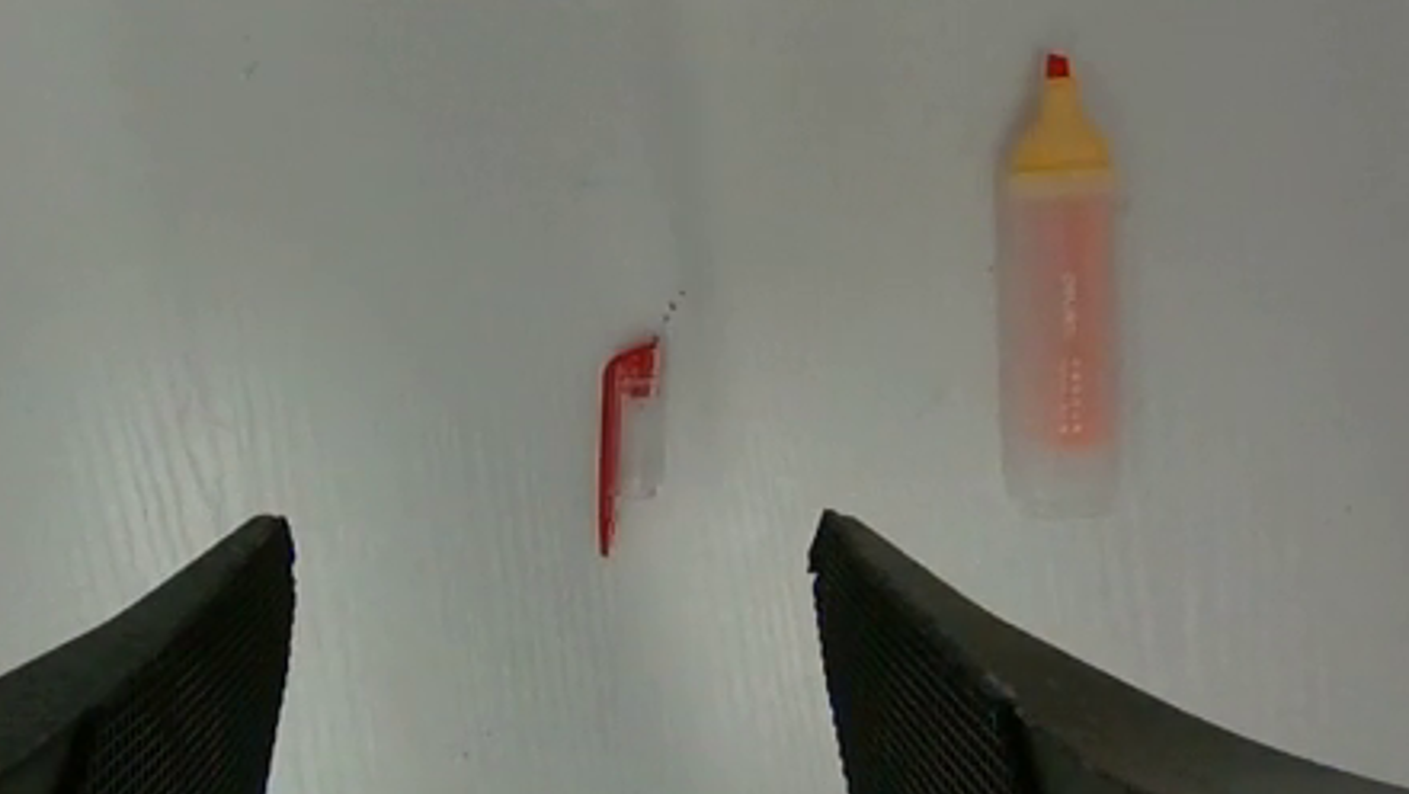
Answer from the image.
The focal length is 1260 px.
Q1. what is distance of the cap to the camera
A1. Depth: 29.2 centimetres.

Q2. Could a parallel gripper set to 1 centimetre close around the pale orange uncapped pen?
A2. No.

Q3. What would the pale orange uncapped pen measure tip to tip?
A3. It measures roughly 10.5 centimetres.

